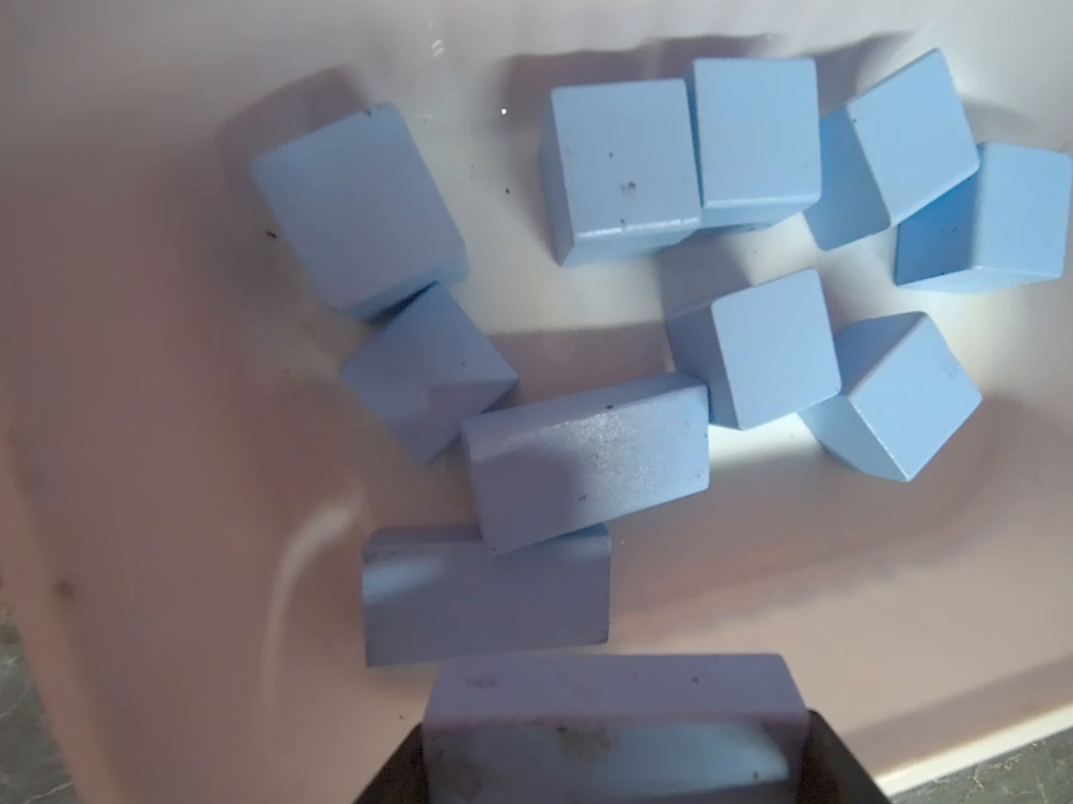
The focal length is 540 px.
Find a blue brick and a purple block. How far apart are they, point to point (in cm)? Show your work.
Blue brick: at (347, 185), depth ≈ 10.4 cm
Purple block: at (458, 598), depth ≈ 13.1 cm
Offset in the image plane ≈ 8.4 cm
Depth offset = 13.1 − 10.4 = 2.7 cm
Straight-line distance = √(offset in the image plane² + depth offset²) = √(8.4² + 2.7²) = 8.8 cm
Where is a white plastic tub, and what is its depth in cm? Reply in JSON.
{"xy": [977, 605], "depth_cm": 14.7}
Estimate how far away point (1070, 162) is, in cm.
13.9
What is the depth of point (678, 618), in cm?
15.6
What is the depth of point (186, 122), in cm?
9.7
